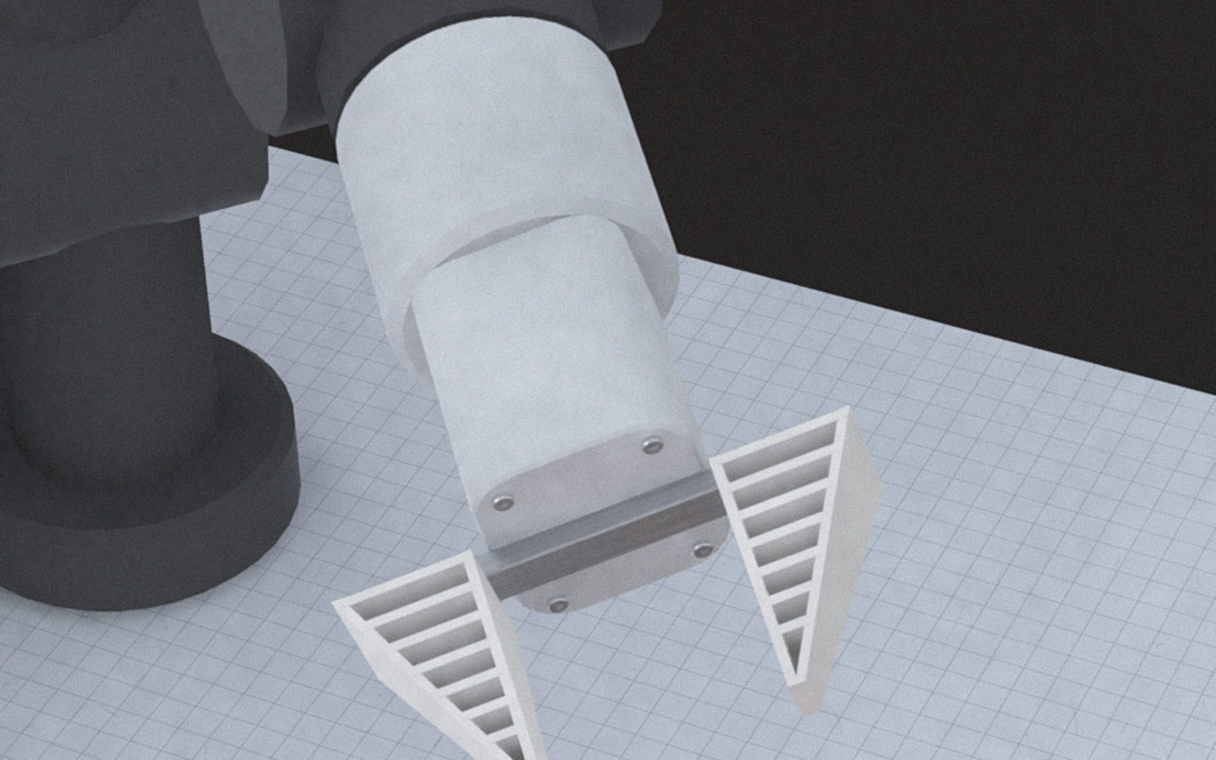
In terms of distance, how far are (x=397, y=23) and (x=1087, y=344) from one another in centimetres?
83.9

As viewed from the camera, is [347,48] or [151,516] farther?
[151,516]

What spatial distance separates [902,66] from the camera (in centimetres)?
172.7

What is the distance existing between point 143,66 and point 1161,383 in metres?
0.385

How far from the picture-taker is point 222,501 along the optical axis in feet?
4.476

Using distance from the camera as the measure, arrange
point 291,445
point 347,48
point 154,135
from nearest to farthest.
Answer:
point 347,48
point 154,135
point 291,445

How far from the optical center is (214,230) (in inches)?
60.44

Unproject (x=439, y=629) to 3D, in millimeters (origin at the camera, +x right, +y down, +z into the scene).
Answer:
(-36, 53, 895)

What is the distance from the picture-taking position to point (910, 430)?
1.436 meters

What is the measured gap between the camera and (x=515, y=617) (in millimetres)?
1368

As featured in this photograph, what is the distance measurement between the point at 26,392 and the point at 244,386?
8.3cm

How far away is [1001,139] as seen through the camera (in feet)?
5.664

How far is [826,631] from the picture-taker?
88.4 centimetres

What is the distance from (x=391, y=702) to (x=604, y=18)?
0.371m

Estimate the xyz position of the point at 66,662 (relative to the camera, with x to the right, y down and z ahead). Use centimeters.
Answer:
(-17.3, 9.0, 135.7)

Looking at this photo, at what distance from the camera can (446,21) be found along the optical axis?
0.968 m

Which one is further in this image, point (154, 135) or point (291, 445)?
point (291, 445)

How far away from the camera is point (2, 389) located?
4.629 ft

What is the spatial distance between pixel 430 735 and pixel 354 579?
3.11 inches

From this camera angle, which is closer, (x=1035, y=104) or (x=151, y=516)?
(x=151, y=516)

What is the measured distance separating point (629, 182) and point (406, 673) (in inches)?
5.04

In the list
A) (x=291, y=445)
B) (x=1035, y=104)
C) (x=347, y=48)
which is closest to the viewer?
(x=347, y=48)

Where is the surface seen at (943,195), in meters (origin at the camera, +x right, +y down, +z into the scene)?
(0.139, -0.077, 1.757)
